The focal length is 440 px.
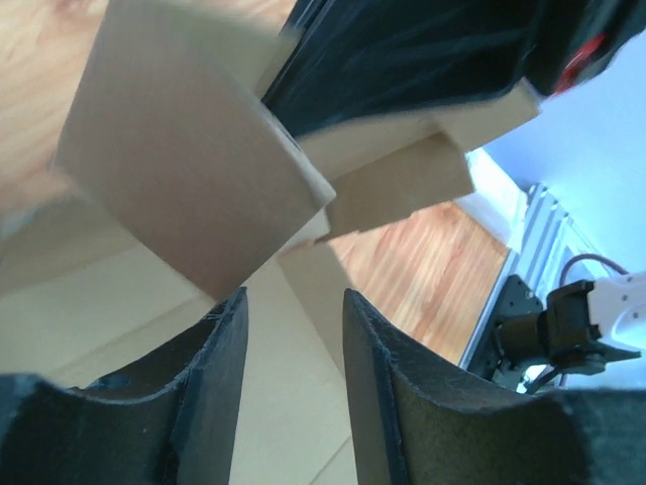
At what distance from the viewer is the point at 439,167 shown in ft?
1.146

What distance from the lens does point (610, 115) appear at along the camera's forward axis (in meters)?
0.628

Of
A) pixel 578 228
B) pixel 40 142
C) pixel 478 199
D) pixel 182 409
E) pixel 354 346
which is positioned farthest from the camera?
pixel 578 228

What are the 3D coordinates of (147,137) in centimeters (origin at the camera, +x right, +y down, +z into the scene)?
(-4.0, -2.4, 9.6)

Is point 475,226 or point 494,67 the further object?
point 475,226

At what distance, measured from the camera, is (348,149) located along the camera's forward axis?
0.304 metres

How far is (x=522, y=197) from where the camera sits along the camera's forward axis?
64.7 cm

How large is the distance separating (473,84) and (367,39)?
41mm

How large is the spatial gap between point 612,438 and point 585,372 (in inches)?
19.97

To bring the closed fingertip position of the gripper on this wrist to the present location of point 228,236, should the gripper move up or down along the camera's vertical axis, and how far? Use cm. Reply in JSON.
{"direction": "up", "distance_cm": 2.0}

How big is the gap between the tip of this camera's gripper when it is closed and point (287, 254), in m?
0.288

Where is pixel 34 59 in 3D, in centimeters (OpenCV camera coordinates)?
(-25.1, -15.9, 36.3)

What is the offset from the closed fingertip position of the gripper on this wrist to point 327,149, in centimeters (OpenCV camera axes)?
(1.2, -8.0, 13.6)

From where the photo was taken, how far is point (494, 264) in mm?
613

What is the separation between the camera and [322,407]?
0.409 metres

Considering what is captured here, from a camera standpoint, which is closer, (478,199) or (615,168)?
(478,199)

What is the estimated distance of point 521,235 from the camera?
0.634 m

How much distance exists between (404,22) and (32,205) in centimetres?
33.0

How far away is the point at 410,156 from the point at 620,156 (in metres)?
0.476

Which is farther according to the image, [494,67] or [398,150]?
[398,150]

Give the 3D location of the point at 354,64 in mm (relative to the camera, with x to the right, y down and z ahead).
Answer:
(9, -49, 121)

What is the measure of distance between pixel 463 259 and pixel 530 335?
0.405ft

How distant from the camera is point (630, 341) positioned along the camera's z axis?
0.415m

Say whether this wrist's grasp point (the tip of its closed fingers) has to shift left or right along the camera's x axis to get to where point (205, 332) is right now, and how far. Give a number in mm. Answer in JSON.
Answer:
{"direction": "left", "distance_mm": 18}

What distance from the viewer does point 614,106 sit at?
2.024 ft

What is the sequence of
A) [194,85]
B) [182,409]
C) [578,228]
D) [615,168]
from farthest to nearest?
[578,228], [615,168], [194,85], [182,409]

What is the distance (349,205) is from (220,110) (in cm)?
30.8
